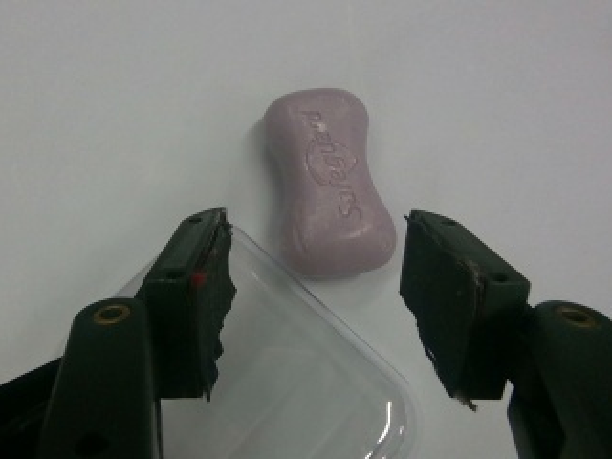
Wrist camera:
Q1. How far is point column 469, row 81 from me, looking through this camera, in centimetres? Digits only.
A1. 23.8

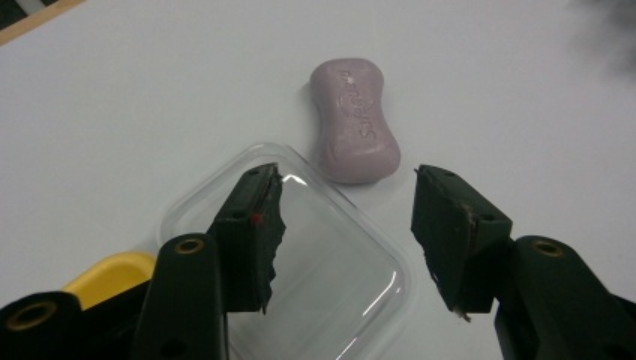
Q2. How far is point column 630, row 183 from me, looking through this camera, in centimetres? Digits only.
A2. 21.3

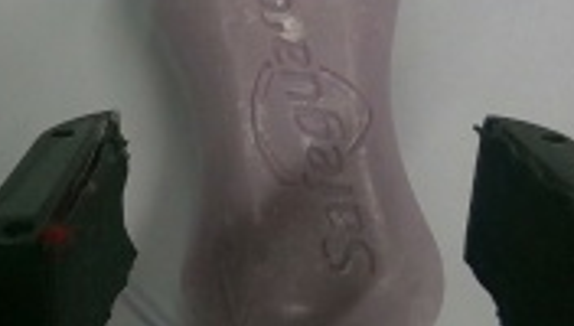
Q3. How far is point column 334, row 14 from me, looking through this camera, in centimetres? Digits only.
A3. 13.3

